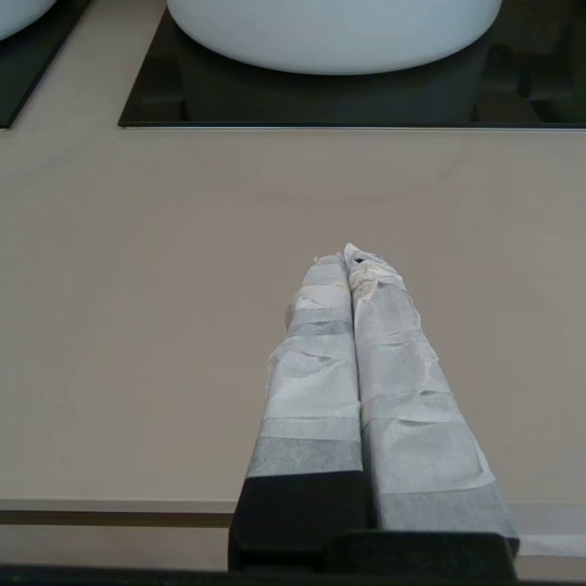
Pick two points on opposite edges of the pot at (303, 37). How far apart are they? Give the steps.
Real size ≈ 22.7 cm
Opposite edges: (192, 37), (478, 37)
Size in the image = 478 − 192 = 286 px
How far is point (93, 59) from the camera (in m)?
0.42
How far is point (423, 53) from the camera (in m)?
0.39
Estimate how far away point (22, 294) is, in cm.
27.5
